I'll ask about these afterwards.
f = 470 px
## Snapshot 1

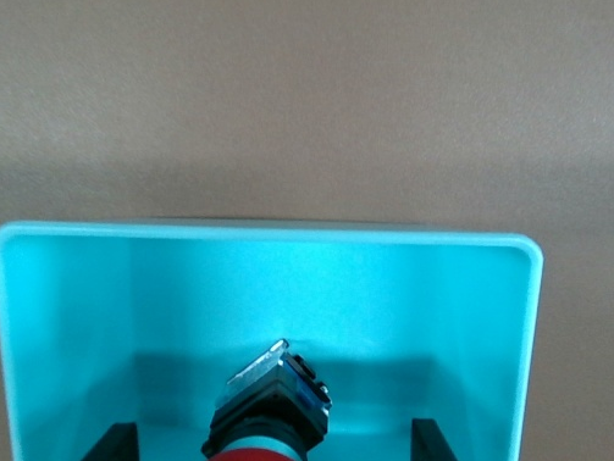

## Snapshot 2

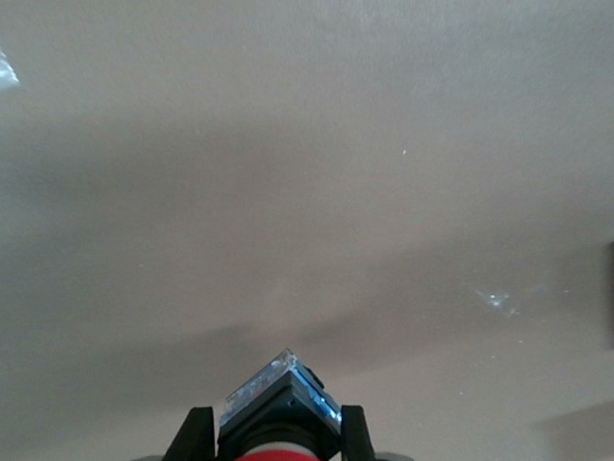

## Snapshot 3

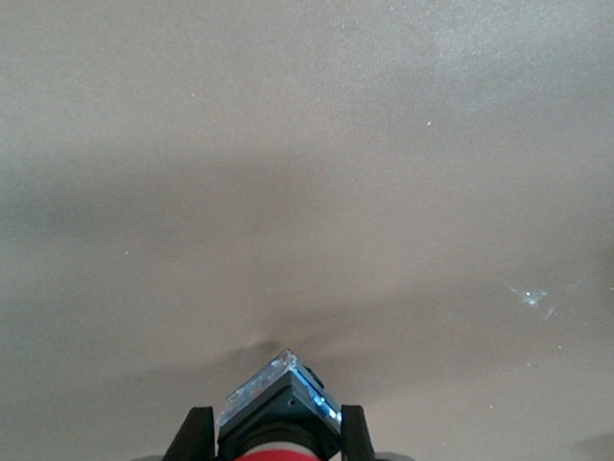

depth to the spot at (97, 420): 19.7 centimetres.
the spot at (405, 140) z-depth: 18.0 centimetres.
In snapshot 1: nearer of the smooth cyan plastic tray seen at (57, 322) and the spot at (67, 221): The smooth cyan plastic tray seen at (57, 322).
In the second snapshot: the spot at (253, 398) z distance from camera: 16.1 centimetres.
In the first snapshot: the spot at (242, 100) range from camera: 18.4 centimetres.
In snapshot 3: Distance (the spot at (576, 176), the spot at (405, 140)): 7.2 centimetres.
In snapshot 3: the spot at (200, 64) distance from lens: 16.8 centimetres.
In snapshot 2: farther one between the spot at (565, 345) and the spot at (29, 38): The spot at (565, 345).
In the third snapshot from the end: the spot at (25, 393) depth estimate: 12.9 centimetres.
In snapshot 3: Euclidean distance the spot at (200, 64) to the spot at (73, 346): 12.2 centimetres.
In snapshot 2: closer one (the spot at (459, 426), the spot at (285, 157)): The spot at (285, 157).
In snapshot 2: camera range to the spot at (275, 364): 18.0 centimetres.
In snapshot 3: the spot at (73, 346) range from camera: 18.8 centimetres.
